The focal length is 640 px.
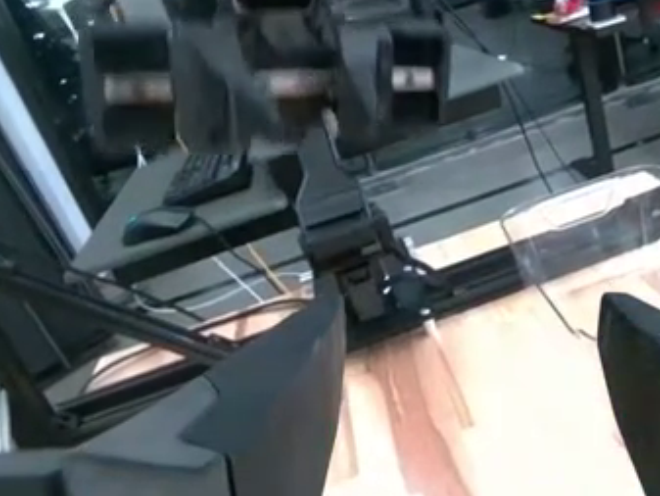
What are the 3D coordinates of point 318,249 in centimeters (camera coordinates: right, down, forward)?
(-0.9, 0.1, 62.6)

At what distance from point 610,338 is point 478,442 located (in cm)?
43.2

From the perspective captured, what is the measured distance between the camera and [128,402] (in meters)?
0.724

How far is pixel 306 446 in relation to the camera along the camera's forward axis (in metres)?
0.085

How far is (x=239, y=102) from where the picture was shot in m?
0.309

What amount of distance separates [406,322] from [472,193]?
2.493 meters

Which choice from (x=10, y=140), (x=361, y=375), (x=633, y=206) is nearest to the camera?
(x=361, y=375)

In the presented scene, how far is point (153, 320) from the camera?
2.186ft

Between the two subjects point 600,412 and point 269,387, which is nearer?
point 269,387

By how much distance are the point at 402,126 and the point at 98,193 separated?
3.645 m

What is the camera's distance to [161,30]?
30.6cm

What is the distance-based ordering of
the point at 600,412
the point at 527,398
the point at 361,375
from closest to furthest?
the point at 600,412
the point at 527,398
the point at 361,375

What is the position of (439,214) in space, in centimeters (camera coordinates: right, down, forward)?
(52.6, -15.9, 295.6)

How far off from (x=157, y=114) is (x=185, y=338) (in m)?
0.391

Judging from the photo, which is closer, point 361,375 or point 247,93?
point 247,93

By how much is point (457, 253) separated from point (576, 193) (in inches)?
7.02

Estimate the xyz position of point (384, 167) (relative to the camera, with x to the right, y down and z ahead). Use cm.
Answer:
(33.5, -47.9, 373.3)

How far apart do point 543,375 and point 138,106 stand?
398 millimetres

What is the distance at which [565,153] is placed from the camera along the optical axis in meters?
3.053

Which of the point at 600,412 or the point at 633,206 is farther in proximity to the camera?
the point at 633,206

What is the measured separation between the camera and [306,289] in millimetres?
843

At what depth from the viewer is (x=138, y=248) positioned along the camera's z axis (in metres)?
1.012

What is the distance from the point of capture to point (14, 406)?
26.68 inches
